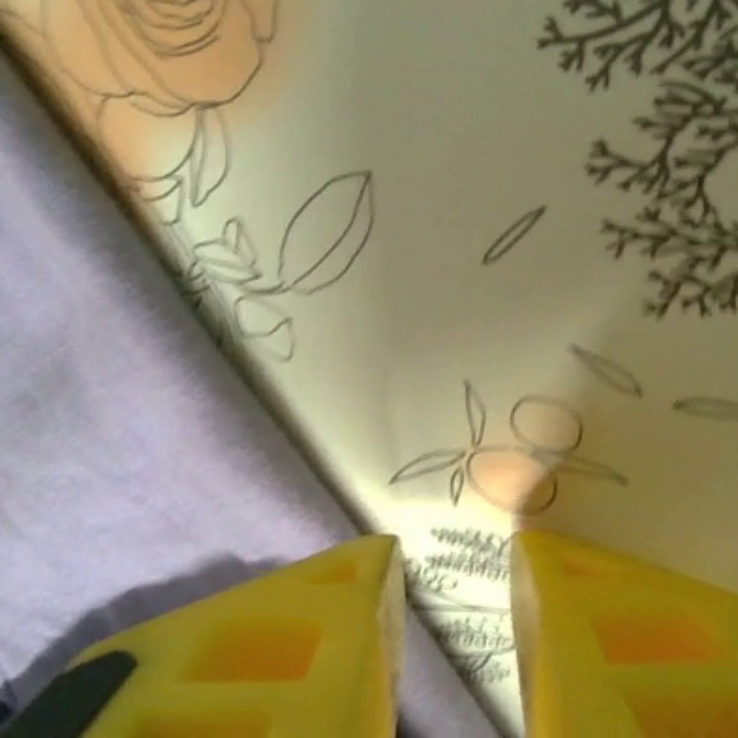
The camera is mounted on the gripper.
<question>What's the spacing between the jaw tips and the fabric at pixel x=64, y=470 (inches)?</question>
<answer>3.0 inches</answer>
